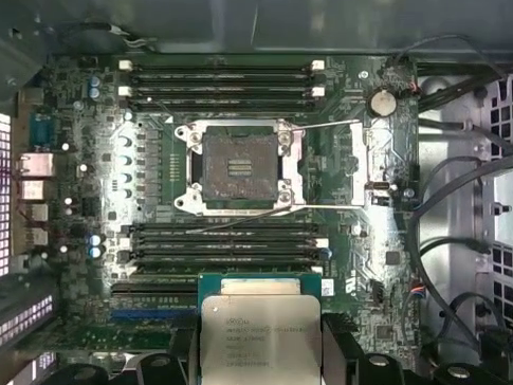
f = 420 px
The CPU socket seen at [242, 173] wider than 5.9in?
Answer:
no
Considering only horizontal position, should the motherboard seen at [175, 168] be moved right or left to be centred in the frame?
Answer:
right
